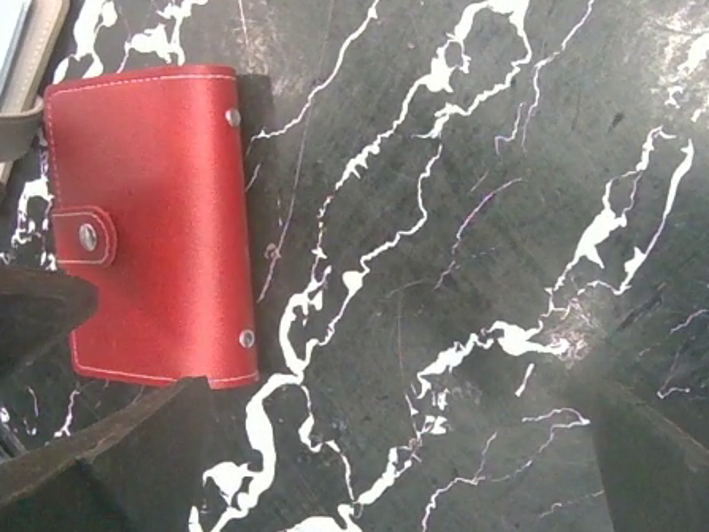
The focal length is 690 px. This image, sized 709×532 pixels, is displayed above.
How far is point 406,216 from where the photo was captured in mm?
213

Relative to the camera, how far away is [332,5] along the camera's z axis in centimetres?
21.7

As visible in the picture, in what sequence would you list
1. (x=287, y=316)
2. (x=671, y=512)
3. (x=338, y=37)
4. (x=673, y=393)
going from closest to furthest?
(x=671, y=512) → (x=673, y=393) → (x=338, y=37) → (x=287, y=316)

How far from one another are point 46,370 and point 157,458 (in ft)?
0.681

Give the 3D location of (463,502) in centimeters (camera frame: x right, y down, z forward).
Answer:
(3.5, 7.6, 21.5)

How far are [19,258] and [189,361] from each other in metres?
0.116

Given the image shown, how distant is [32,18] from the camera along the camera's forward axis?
0.273m

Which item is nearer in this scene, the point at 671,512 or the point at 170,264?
the point at 671,512

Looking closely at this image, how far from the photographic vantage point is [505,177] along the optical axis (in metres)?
0.197

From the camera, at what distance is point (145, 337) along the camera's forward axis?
0.238 m

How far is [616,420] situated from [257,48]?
16.7 cm

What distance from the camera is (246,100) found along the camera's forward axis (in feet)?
0.774

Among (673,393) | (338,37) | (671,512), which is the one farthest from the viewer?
(338,37)

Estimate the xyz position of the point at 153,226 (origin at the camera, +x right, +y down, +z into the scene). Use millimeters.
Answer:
(-65, -13, 232)

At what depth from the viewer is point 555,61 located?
0.186m

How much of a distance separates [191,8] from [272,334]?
114 millimetres

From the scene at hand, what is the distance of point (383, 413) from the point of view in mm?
225

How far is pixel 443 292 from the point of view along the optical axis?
8.27 inches

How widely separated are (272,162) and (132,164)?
4.5cm

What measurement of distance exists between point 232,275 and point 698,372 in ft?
0.474

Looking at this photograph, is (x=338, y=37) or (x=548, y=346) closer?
(x=548, y=346)

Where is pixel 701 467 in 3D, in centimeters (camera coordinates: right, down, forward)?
(4.7, 2.7, 8.8)

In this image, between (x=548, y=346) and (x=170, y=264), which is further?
(x=170, y=264)
